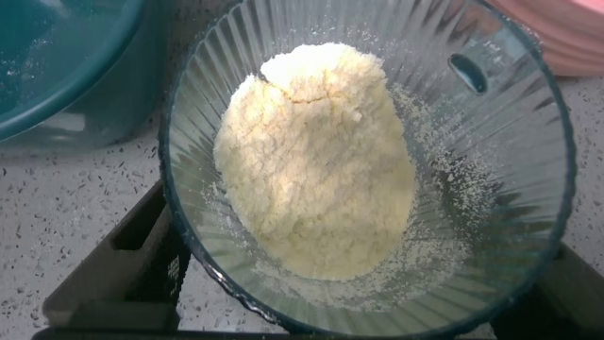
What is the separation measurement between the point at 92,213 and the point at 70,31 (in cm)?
12.1

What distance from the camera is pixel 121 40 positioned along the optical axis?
0.096 metres

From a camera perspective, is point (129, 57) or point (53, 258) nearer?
point (129, 57)

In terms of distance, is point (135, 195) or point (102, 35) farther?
point (102, 35)

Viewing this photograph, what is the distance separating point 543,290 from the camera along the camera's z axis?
0.223 feet

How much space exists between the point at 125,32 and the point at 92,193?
106mm

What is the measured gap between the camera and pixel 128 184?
16.7 cm

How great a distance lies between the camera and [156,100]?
17.1 centimetres

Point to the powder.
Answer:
[316,161]

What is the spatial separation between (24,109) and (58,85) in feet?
0.036

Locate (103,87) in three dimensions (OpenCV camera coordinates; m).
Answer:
(-0.065, -0.029, 0.101)

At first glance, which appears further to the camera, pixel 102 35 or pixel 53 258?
pixel 102 35

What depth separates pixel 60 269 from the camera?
0.156m

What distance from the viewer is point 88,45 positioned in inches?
7.49

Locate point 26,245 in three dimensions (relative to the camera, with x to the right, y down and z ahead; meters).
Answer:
(-0.143, 0.038, 0.159)

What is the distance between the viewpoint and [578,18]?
5.16 inches

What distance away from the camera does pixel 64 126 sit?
0.106m
